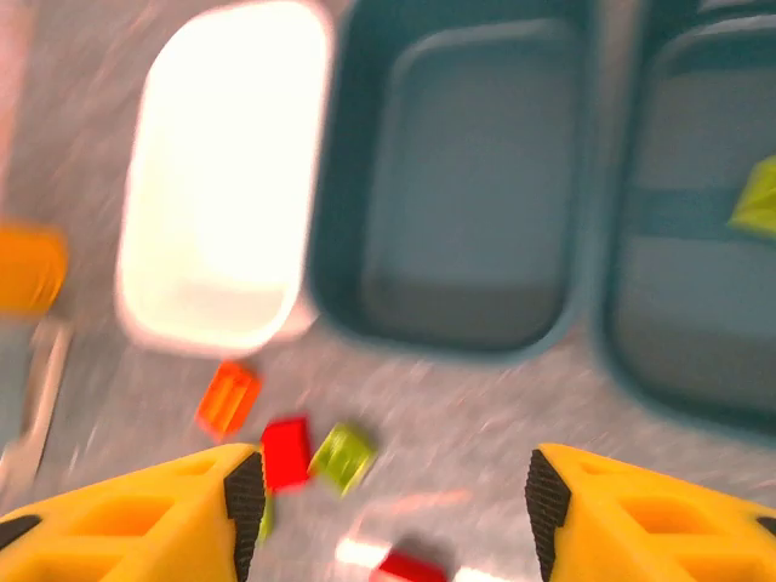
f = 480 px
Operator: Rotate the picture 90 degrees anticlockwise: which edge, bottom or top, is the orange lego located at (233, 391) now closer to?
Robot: bottom
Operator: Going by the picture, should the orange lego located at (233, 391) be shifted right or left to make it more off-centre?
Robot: left
